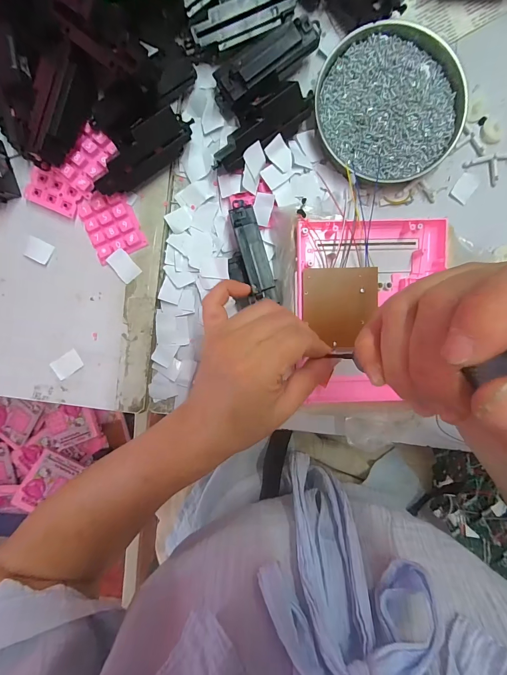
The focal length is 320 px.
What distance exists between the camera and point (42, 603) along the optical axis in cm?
21.3

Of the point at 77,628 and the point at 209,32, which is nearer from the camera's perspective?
the point at 77,628

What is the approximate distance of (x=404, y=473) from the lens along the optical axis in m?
0.39

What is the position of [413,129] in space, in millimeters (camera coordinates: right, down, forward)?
(148, -193, 295)

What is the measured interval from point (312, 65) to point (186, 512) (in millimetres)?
496

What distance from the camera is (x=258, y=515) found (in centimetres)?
27.0

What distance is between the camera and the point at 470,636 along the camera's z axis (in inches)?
7.38

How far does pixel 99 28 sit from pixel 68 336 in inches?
9.90

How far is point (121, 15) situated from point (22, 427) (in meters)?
0.96

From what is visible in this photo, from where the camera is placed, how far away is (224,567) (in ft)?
0.74

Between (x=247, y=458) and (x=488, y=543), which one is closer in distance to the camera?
(x=247, y=458)

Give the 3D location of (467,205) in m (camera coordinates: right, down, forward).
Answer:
(0.216, -0.134, 0.321)

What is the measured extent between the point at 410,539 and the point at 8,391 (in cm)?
39.1

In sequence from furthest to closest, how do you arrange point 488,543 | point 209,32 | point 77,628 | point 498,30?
point 488,543
point 498,30
point 209,32
point 77,628

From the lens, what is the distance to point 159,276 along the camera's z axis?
12.29 inches

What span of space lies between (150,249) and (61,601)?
11.21 inches

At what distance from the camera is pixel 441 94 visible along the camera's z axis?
295mm

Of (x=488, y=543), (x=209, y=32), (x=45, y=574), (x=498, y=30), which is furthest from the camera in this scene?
(x=488, y=543)

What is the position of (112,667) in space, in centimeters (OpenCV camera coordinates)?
(-8.0, 18.7, 18.0)

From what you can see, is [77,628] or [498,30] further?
[498,30]

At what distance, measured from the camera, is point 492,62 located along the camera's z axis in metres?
0.31

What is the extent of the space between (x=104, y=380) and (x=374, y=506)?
0.919ft

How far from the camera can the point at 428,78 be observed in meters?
0.29
